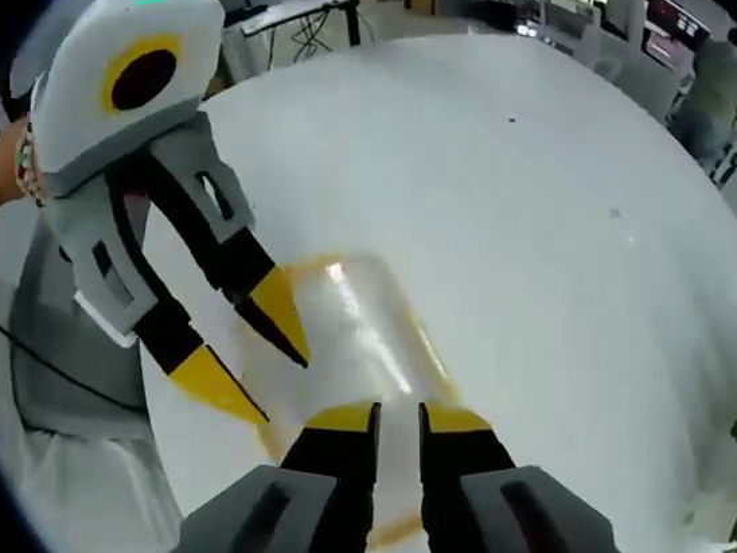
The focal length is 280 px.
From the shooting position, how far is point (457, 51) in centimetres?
51.6

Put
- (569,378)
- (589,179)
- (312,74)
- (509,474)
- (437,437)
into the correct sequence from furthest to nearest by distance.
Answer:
1. (312,74)
2. (589,179)
3. (569,378)
4. (437,437)
5. (509,474)

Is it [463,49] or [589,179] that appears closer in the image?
[589,179]

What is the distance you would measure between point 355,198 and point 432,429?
0.25 meters

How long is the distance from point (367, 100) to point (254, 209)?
0.862ft

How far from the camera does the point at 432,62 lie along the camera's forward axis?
477mm

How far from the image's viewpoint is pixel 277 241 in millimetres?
285

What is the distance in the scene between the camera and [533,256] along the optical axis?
245mm

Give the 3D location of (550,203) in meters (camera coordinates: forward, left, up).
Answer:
(0.272, -0.208, 0.085)

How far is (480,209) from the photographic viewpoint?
0.28 metres

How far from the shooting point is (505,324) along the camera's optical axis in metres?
0.22

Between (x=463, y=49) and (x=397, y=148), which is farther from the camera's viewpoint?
(x=463, y=49)

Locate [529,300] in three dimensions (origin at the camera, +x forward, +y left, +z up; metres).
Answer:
(0.226, -0.144, -0.022)

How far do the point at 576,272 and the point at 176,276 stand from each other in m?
0.44

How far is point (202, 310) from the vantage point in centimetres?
26.0

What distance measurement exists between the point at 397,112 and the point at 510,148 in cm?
17.5

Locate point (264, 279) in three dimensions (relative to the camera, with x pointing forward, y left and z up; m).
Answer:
(0.119, 0.046, -0.001)

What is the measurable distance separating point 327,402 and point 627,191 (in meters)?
0.47

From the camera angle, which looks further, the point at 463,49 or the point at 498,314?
the point at 463,49

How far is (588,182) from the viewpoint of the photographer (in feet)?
0.93

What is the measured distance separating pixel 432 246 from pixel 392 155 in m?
0.14

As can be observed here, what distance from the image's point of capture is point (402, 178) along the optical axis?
0.31m

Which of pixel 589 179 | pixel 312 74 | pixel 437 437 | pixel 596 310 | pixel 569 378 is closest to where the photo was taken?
pixel 437 437
